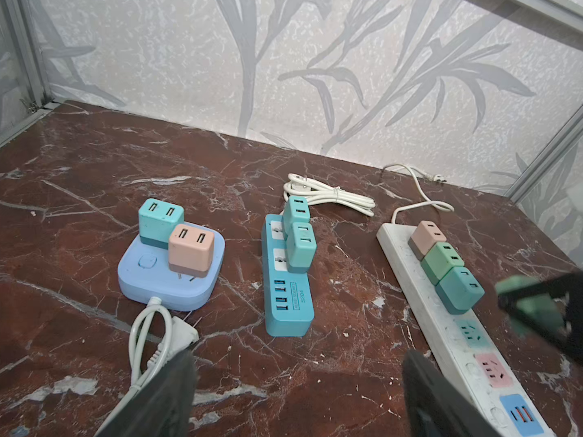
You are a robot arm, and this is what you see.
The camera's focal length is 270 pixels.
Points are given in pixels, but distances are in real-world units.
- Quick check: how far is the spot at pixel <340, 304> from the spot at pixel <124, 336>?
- 9.7 inches
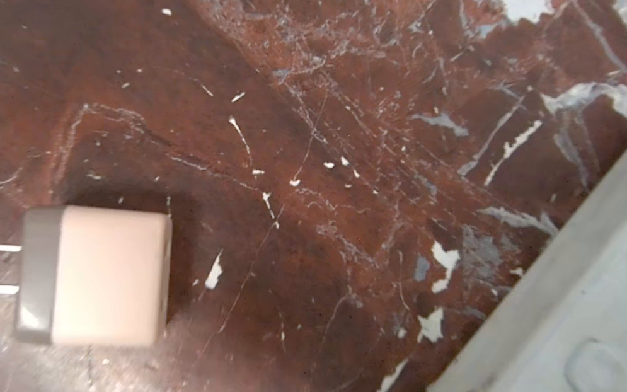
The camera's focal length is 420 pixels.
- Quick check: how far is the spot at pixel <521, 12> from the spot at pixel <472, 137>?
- 2.1 inches
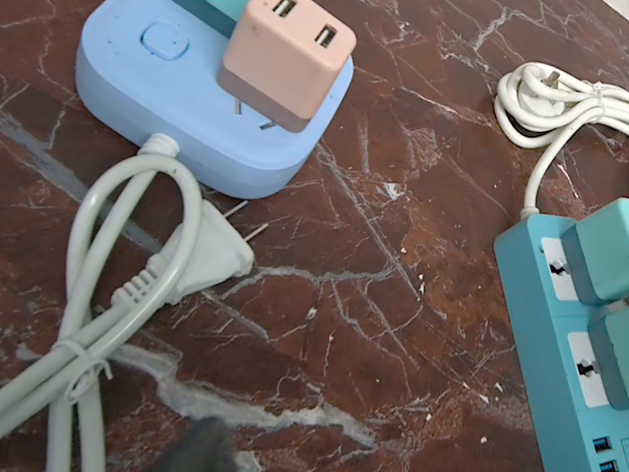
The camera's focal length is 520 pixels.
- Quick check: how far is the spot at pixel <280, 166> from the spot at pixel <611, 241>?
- 6.5 inches
